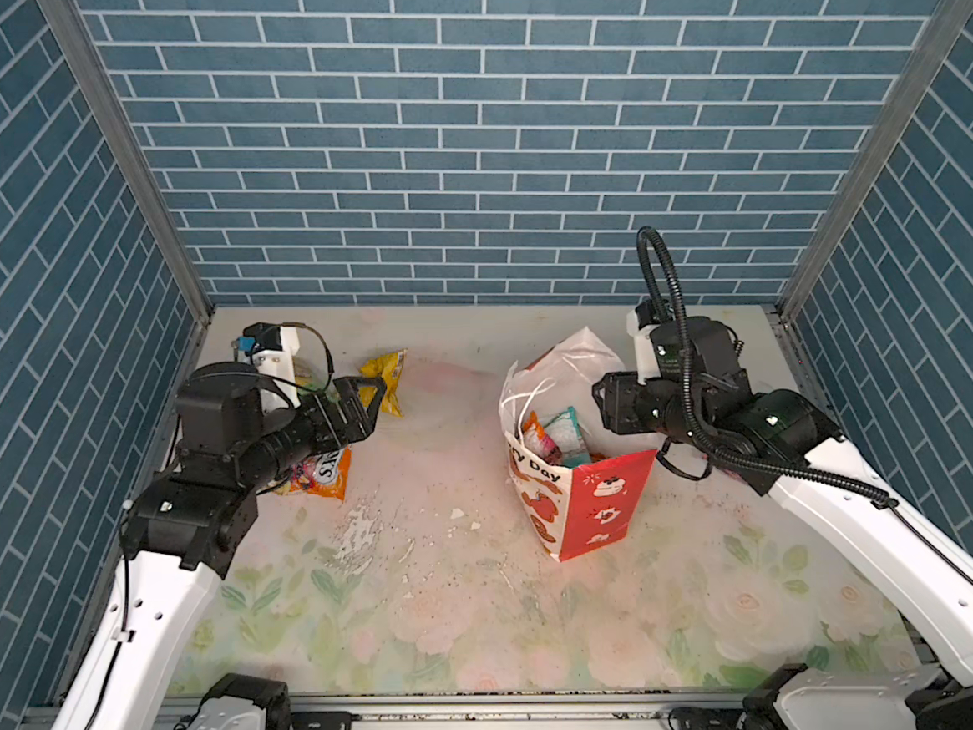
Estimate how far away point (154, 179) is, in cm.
105.9
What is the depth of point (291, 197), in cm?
109.2
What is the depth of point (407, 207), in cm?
111.1
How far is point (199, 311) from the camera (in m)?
1.265
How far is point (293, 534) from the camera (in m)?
0.939
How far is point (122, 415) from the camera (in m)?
1.013
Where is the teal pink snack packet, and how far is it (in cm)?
(562, 438), 96.8 cm
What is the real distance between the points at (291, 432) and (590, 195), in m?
0.718
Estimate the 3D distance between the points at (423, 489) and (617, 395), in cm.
43.0
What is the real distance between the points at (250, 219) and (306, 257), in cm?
12.4
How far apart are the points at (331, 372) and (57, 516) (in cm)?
53.4
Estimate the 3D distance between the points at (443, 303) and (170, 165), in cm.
55.4
